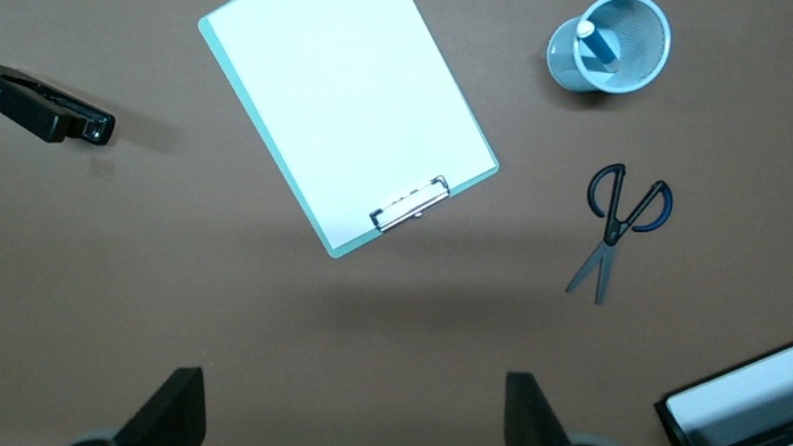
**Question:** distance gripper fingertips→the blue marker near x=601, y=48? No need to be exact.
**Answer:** 44 cm

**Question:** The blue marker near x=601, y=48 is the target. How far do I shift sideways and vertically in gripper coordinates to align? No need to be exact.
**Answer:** right 22 cm; up 16 cm

